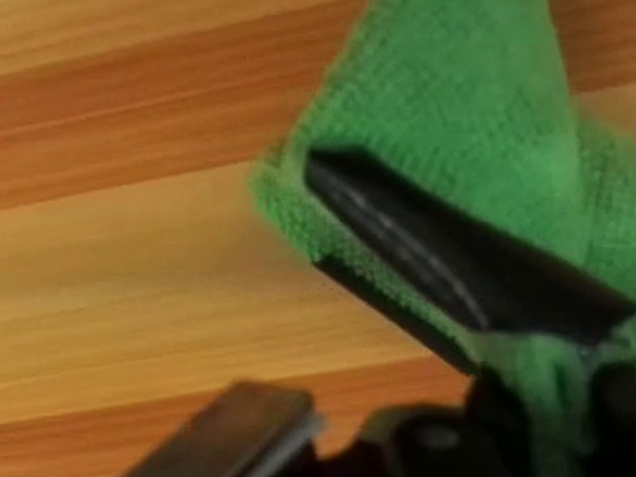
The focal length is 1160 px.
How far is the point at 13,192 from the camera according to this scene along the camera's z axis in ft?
0.86

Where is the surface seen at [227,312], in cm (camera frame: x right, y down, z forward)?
(-2.1, 1.7, 27.2)

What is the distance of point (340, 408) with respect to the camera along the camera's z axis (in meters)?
0.28

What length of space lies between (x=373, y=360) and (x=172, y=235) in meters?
0.06

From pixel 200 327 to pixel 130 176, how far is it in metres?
0.04

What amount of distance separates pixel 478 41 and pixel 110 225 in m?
0.11

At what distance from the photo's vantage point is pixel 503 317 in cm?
15.6

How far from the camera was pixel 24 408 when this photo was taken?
0.30m

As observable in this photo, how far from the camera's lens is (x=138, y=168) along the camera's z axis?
25.5 cm

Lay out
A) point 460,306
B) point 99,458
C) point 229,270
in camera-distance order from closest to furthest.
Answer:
point 460,306, point 229,270, point 99,458

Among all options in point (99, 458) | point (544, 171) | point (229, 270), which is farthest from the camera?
point (99, 458)

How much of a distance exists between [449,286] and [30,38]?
0.12 meters

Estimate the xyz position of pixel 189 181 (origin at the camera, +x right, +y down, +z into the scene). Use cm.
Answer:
(-2.8, -1.2, 25.5)

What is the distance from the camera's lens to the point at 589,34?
0.743 ft

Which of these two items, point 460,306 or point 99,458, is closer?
point 460,306

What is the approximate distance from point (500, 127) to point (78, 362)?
14.3 cm

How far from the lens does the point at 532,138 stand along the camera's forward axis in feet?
0.61

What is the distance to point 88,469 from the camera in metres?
0.30

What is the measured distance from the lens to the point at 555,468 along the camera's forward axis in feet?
0.40

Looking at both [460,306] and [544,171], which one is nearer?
[460,306]

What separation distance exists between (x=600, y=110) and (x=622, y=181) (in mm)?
24

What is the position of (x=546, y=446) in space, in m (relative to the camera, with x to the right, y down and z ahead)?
(0.025, 0.023, 0.125)
